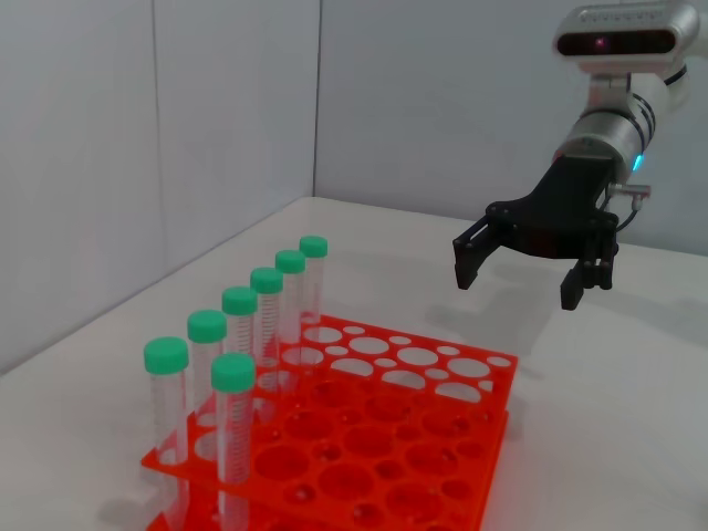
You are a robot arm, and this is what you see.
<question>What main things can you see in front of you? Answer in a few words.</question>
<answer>A tube rack, capped tubes and a robot arm.</answer>
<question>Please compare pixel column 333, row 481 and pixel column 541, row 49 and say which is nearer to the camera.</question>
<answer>pixel column 333, row 481</answer>
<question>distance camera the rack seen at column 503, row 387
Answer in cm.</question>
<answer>43.0 centimetres</answer>
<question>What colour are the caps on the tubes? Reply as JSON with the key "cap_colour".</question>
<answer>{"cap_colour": "green"}</answer>
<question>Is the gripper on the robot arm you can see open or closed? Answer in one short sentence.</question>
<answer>The gripper is open.</answer>
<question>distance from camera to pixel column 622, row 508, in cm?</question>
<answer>42.1 centimetres</answer>
